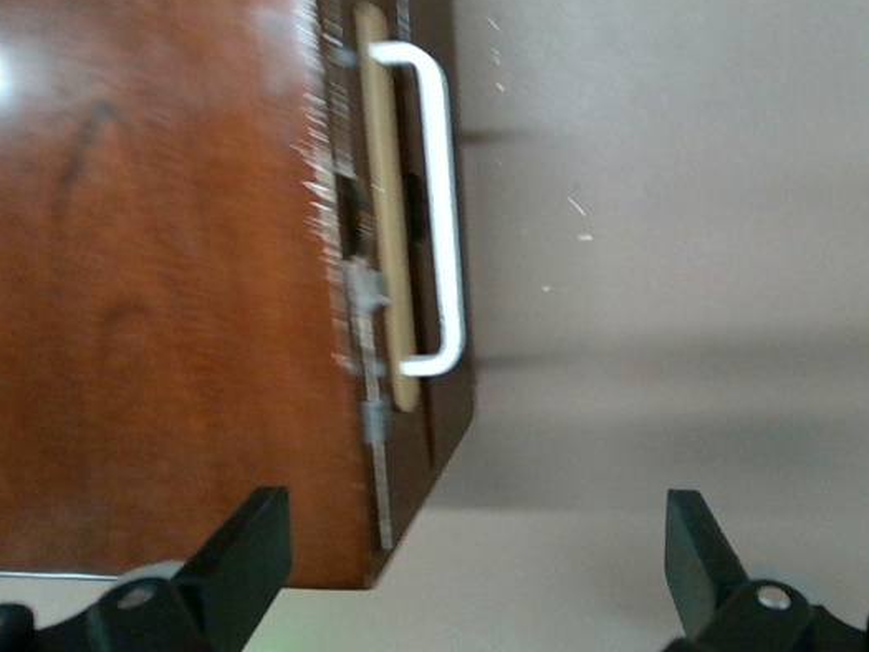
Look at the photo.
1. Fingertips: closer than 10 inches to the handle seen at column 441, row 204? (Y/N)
Y.
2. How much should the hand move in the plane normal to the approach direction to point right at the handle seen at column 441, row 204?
1.1 inches left and 3.0 inches up.
